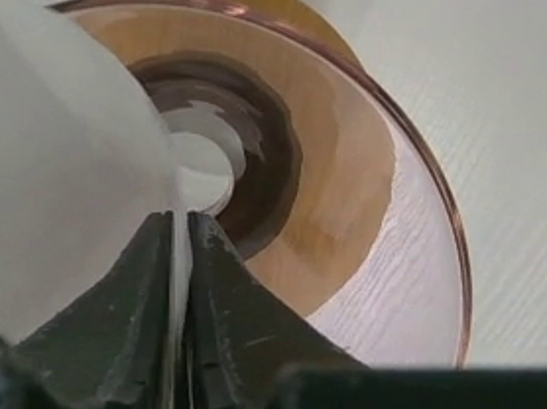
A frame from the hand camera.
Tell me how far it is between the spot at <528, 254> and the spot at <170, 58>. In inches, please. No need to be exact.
about 9 inches
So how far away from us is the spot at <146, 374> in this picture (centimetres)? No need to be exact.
about 7 centimetres
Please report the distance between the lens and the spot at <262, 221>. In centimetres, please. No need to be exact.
about 24 centimetres
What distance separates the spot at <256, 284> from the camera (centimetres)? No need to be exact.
about 11 centimetres
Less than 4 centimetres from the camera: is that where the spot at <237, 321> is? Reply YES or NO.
NO
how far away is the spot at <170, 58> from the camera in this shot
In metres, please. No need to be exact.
about 0.22 metres
